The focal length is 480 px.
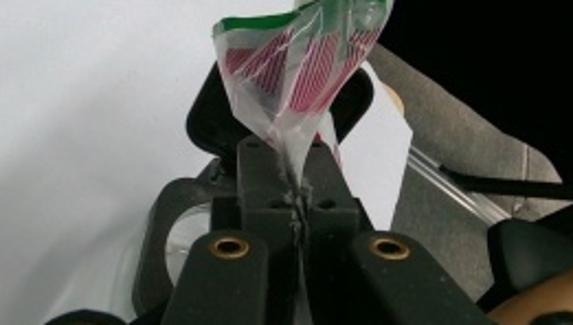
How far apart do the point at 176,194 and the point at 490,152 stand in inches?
62.77

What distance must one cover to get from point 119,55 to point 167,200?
0.178 meters

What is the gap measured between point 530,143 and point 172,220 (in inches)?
59.49

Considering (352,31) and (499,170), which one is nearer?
(352,31)

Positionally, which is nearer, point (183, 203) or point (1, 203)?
point (183, 203)

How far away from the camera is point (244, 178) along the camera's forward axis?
9.8 centimetres

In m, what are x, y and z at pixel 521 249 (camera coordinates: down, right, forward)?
(0.079, 0.215, 0.466)

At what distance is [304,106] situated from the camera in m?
0.106

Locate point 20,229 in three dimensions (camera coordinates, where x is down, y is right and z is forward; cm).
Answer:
(3.9, -15.2, 26.0)

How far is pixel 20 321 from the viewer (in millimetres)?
240

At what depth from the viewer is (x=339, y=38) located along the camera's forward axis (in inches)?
4.01

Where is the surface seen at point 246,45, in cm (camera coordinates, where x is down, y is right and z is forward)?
(-2.8, -1.0, 11.3)

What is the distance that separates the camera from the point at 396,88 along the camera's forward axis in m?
1.560

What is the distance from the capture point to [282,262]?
8.6cm

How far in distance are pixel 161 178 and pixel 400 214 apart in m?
1.080

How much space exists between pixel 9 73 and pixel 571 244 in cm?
53.0

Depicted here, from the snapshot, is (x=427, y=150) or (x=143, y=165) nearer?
(x=143, y=165)

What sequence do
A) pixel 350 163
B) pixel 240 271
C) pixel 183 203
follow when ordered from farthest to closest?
pixel 350 163 → pixel 183 203 → pixel 240 271

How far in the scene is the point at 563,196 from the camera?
51.60 inches

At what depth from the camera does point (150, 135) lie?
333 millimetres

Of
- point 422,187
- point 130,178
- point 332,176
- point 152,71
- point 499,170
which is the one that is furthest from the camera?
point 499,170

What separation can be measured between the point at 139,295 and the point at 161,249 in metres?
0.022

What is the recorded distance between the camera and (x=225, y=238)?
0.075 m
